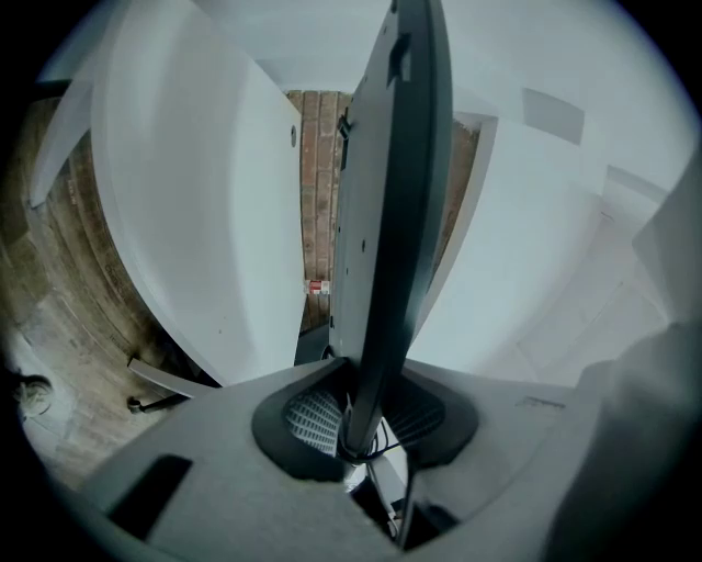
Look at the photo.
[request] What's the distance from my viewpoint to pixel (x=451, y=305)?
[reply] Somewhere near 841mm.
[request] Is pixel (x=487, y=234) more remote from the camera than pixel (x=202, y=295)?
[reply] yes
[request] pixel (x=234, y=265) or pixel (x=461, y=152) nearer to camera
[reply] Pixel (x=234, y=265) is nearer.
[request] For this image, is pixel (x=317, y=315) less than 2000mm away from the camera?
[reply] yes
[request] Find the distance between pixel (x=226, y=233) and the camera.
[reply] Close to 197mm.
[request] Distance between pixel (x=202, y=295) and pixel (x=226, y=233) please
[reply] Around 95mm, point to point.
